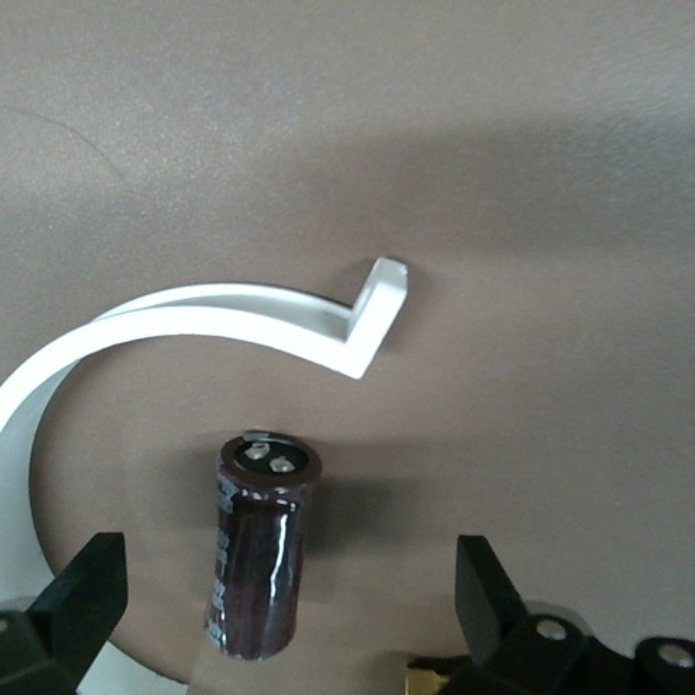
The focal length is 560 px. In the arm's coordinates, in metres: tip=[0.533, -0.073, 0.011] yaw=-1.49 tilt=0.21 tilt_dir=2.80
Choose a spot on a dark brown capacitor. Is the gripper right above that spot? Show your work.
Dark brown capacitor: pixel (264, 546)
Where the gripper would land: (290, 565)
Error right in the image ≈ -0.005 m
Error up in the image ≈ 0.012 m
Image right, in the arm's axes = (cos(yaw), sin(yaw)) = (cos(-1.49), sin(-1.49)) = (0.081, -0.997)
Image up, in the arm's axes = (-sin(yaw), cos(yaw)) = (0.997, 0.081)
Move = error right × image right + error up × image up = -0.005 × (0.081, -0.997) + 0.012 × (0.997, 0.081) = (0.012, 0.006) m
Goal = tip + move = (0.533, -0.073) + (0.012, 0.006) = (0.545, -0.067) m
Distance to move = √(0.012² + 0.006²) = 0.013 m
Lined up (within 0.02 m)? 0.013 < 0.02, so yes
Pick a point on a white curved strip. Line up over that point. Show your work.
White curved strip: pixel (149, 322)
Where the gripper would land: (290, 565)
Error right in the image ≈ -0.031 m
Error up in the image ≈ 0.075 m
Image right, in the arm's axes = (cos(yaw), sin(yaw)) = (cos(-1.49), sin(-1.49)) = (0.081, -0.997)
Image up, in the arm's axes = (-sin(yaw), cos(yaw)) = (0.997, 0.081)
Move = error right × image right + error up × image up = -0.031 × (0.081, -0.997) + 0.075 × (0.997, 0.081) = (0.072, 0.037) m
Goal = tip + move = (0.533, -0.073) + (0.072, 0.037) = (0.605, -0.036) m
Distance to move = √(0.072² + 0.037²) = 0.081 m
Lined up to begin with (within 0.02 m)? 0.081 ≥ 0.02, so no
